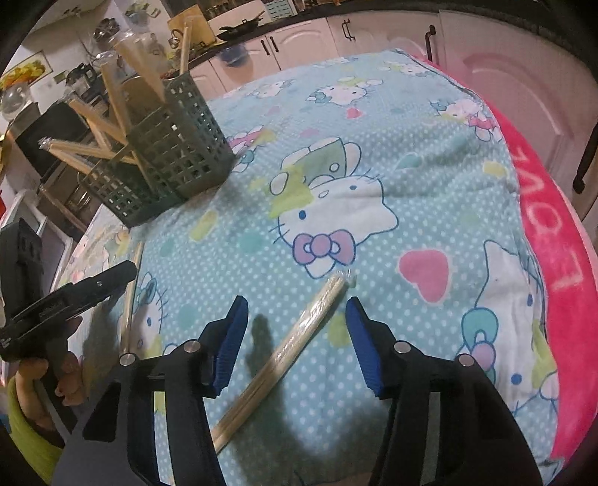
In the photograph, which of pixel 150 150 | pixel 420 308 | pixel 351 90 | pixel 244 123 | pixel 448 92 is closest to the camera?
pixel 420 308

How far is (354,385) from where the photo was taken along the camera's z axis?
0.094 meters

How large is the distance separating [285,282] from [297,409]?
0.075 m

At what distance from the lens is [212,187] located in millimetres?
227

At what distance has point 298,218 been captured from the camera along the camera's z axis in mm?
164

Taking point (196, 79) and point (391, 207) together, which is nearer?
point (391, 207)

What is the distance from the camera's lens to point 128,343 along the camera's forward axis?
0.510ft

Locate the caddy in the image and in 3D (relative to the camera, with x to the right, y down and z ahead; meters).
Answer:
(168, 149), at (-0.124, -0.093, 0.182)

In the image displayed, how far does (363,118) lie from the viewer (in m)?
0.212

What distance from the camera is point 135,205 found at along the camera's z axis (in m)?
0.231

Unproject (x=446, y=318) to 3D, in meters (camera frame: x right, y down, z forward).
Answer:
(0.076, 0.036, 0.094)

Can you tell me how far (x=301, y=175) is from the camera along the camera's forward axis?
0.184 metres

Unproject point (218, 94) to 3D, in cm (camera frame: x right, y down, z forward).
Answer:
(-55.6, -107.8, 129.8)

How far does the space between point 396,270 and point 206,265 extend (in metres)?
0.136

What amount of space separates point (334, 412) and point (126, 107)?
0.285 meters

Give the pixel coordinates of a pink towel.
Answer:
[561, 261]

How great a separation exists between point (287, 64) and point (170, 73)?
0.832 metres

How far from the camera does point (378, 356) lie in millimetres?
73

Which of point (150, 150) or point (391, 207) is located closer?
point (391, 207)
